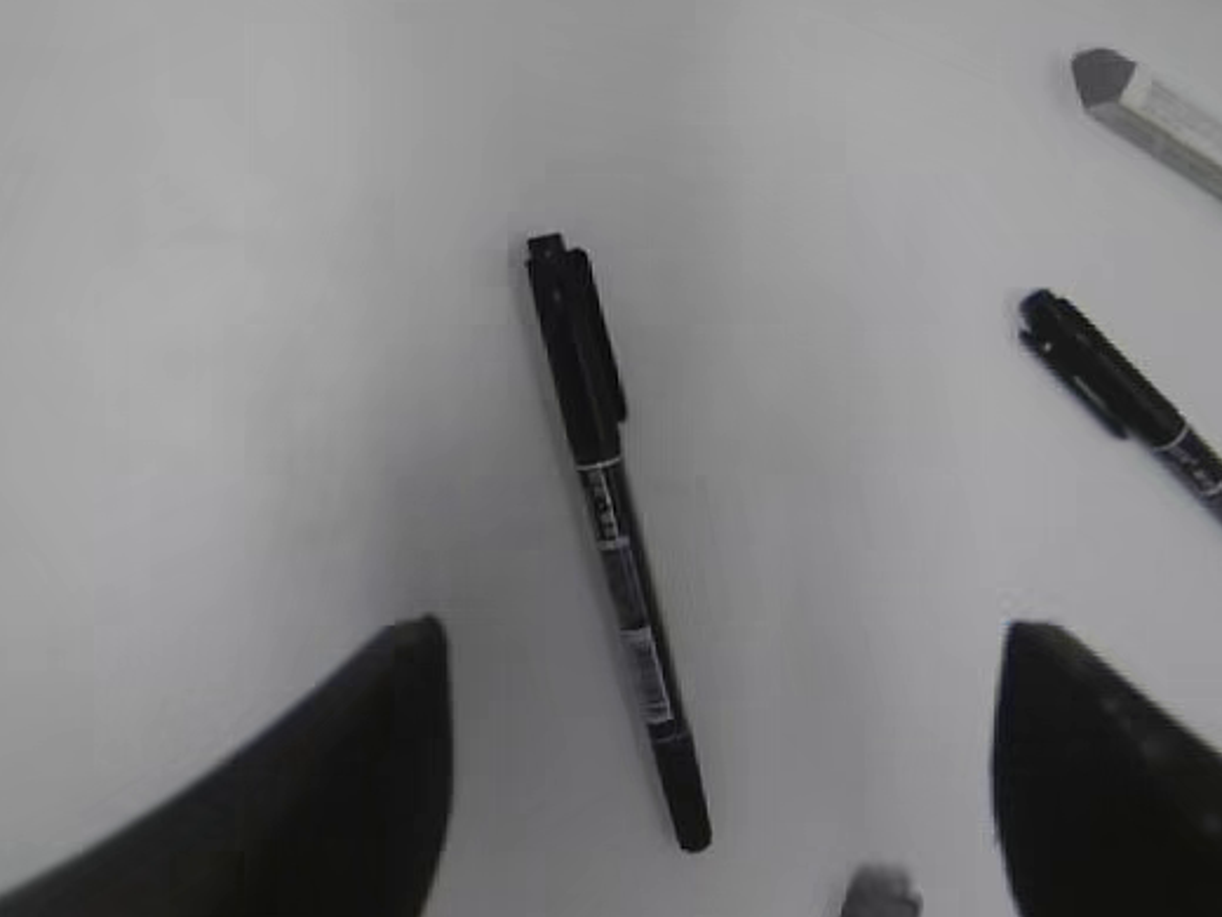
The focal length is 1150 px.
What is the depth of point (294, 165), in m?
0.234
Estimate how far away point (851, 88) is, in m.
0.264
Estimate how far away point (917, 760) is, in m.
0.282
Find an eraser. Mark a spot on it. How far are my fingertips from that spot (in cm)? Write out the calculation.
Where the fingertips would meet: pixel (722, 738), depth ≈ 12.0 cm
Eraser: pixel (1126, 97), depth ≈ 26.6 cm
Ahead = object depth − fingertip depth = 26.6 − 12.0 = 14.6 cm
Right of the fingertips ≈ 9.6 cm
Down from the fingertips ≈ -10.4 cm
Total distance = √(ahead² + right² + down²) = √(14.6² + 9.6² + (-10.4)²) = 20.3 cm
